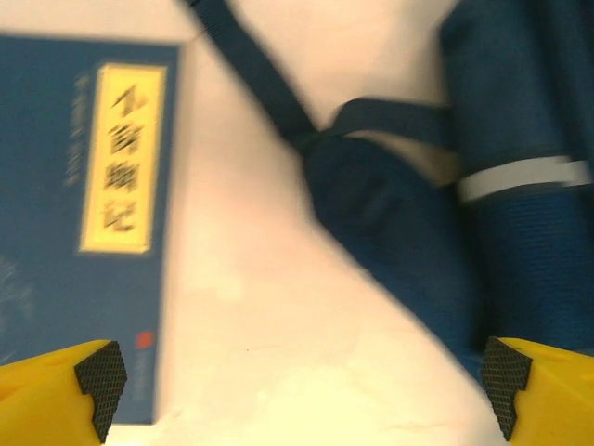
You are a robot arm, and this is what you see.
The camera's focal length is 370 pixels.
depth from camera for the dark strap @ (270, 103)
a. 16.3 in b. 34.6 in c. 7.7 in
c
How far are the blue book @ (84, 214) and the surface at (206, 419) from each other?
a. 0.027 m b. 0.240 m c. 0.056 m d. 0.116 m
d
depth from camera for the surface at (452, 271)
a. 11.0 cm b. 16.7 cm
b
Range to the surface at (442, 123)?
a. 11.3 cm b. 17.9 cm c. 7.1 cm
b
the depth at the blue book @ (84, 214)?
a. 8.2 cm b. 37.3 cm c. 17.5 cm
c
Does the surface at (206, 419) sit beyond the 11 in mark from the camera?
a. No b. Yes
a
